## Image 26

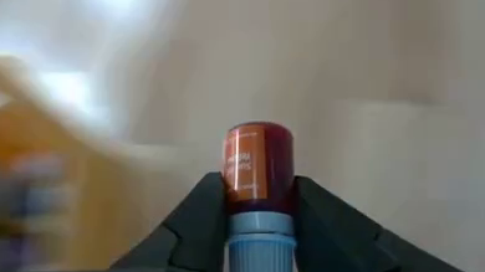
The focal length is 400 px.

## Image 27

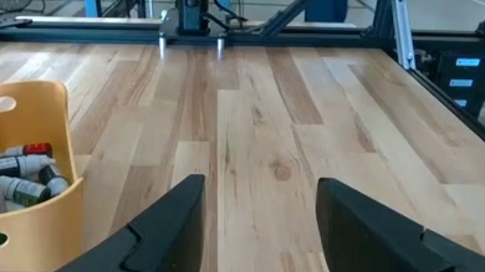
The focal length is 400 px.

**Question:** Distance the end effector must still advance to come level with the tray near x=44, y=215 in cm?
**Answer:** 11.1 centimetres

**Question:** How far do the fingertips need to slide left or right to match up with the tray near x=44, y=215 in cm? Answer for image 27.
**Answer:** left 12.3 centimetres

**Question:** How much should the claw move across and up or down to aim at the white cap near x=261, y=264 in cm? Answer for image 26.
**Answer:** left 0.3 centimetres; down 0.2 centimetres

